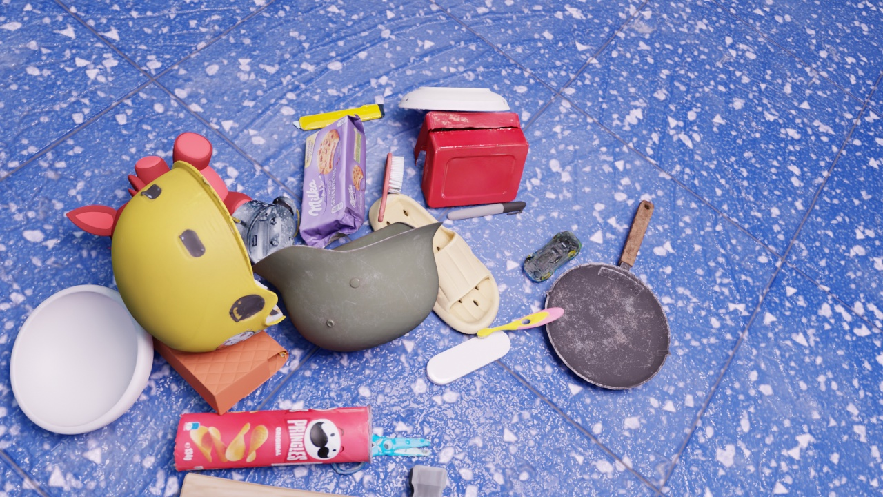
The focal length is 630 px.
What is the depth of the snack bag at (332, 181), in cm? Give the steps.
Edges: (336, 120), (328, 244)
Actual size across the view: about 18.7 cm
Apparent size = sqrt((336 - 328)^2 + (244 - 120)^2) = 124 px
Distance = focal length * actual size / apparent size = 630 * 18.7 / 124 = 95.0 cm
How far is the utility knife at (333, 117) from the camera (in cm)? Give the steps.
Edges: (294, 125), (383, 109)
Actual size across the view: about 15.2 cm
Apparent size = sqrt((383 - 294)^2 + (125 - 109)^2) = 90 px
Distance = focal length * actual size / apparent size = 630 * 15.2 / 90 = 106.4 cm
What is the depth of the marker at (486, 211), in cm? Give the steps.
Edges: (447, 215), (525, 205)
Actual size across the view: about 13.0 cm
Apparent size = sqrt((525 - 447)^2 + (215 - 205)^2) = 79 px
Distance = focal length * actual size / apparent size = 630 * 13.0 / 79 = 103.7 cm
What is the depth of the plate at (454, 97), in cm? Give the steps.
Edges: (402, 98), (506, 100)
Actual size across the view: about 16.9 cm
Apparent size = sqrt((506 - 402)^2 + (100 - 98)^2) = 104 px
Distance = focal length * actual size / apparent size = 630 * 16.9 / 104 = 102.4 cm
